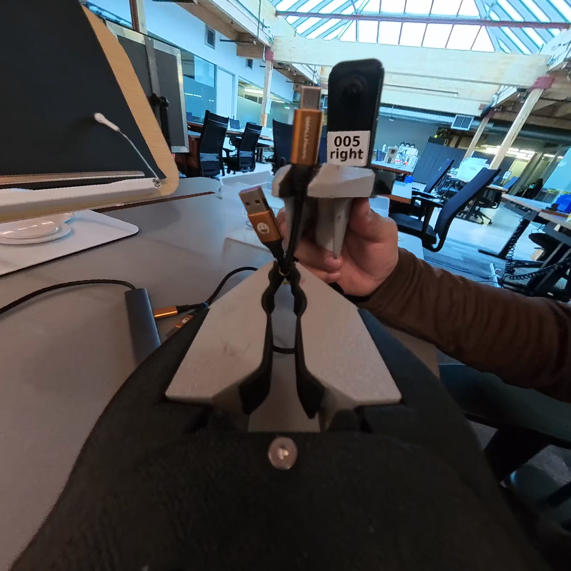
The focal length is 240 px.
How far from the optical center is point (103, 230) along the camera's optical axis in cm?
37.6

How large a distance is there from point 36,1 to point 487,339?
62.5 cm

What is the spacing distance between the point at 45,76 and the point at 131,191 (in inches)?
5.12

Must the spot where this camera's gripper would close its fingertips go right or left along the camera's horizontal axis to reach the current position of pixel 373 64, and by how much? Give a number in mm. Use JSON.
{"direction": "right", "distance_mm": 69}

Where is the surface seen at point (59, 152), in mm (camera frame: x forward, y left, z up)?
(255, 241, 142)

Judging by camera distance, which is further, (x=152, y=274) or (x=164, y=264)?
(x=164, y=264)

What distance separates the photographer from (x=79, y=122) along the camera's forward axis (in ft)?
0.91

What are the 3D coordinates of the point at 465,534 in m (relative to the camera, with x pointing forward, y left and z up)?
(0.040, -0.030, -0.041)

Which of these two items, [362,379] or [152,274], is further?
[152,274]

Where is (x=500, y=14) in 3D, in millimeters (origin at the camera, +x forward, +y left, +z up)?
(4482, -4025, 5066)

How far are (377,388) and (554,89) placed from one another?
26.582 feet

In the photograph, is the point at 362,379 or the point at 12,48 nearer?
the point at 362,379

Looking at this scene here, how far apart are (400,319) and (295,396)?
16.7 centimetres

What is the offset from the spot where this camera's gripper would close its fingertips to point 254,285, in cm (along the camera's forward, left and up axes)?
(-4.4, 1.4, -1.5)

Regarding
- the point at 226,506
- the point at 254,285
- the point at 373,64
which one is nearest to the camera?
the point at 226,506

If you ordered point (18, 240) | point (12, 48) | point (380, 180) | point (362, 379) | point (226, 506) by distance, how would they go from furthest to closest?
point (18, 240), point (12, 48), point (380, 180), point (362, 379), point (226, 506)

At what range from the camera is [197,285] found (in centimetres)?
30.2

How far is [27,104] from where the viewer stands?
0.24m

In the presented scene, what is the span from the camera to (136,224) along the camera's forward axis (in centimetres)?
42.6

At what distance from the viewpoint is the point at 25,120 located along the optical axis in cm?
23.5

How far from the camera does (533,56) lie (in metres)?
4.56

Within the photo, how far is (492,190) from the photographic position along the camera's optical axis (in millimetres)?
4733

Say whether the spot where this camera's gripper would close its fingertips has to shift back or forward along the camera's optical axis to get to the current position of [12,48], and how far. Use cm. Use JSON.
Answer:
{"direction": "forward", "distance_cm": 8.4}

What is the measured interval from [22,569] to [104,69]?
47.1 centimetres

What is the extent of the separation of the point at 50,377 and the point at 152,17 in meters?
7.82

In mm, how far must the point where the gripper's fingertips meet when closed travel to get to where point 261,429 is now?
120

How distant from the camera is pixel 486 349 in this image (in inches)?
10.83
